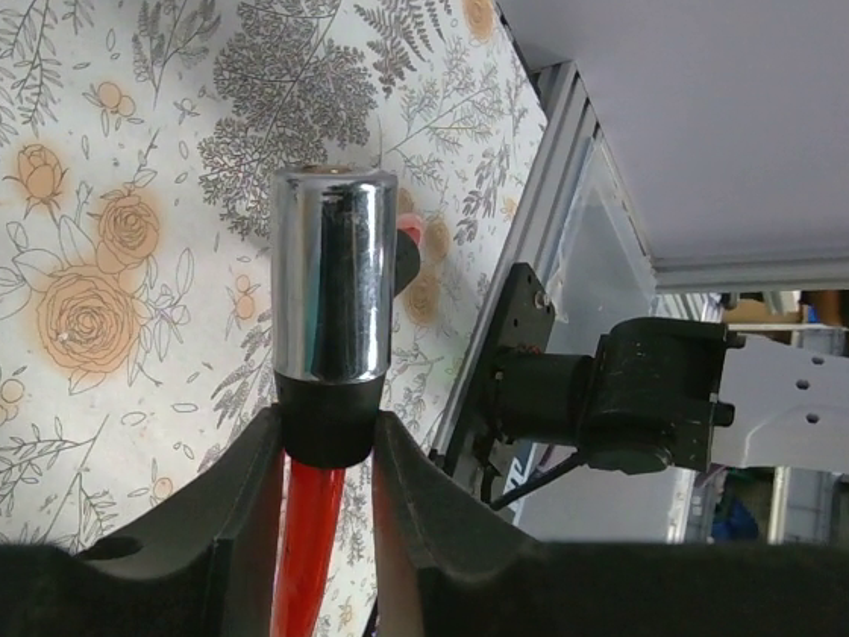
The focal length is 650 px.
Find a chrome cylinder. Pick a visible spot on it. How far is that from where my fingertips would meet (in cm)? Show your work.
Where the fingertips would meet: pixel (328, 417), depth ≈ 14.9 cm
Chrome cylinder: pixel (332, 199), depth ≈ 11.3 cm
Forward = object depth - fingertip depth = 11.3 - 14.9 = -3.6 cm
Right of the fingertips ≈ 0.1 cm
Down from the fingertips ≈ -4.2 cm
Distance = √(forward² + right² + down²) = √((-3.6)² + 0.1² + (-4.2)²) = 5.5 cm
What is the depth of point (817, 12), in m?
0.471
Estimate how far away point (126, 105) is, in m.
0.260
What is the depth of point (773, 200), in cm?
62.9
